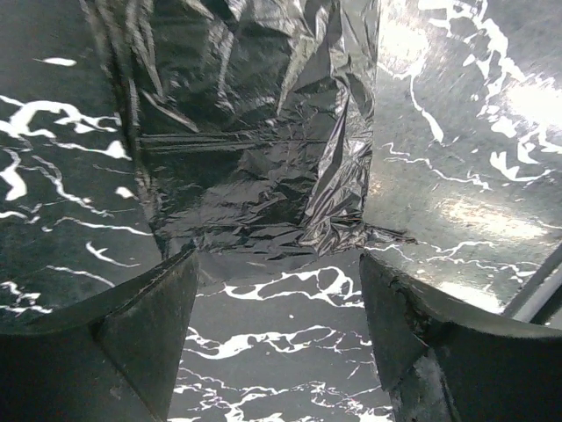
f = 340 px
| farther from viewpoint the surface at (277, 340) vs the surface at (99, 202) | the surface at (277, 340) |
| range to the surface at (292, 333) | 22.5 cm |
| greater camera distance (the surface at (104, 339), the surface at (483, 211)) | the surface at (483, 211) |
| the surface at (233, 292) distance from viewpoint | 20.2 cm |
| the surface at (374, 263) distance to camera | 13.1 cm |
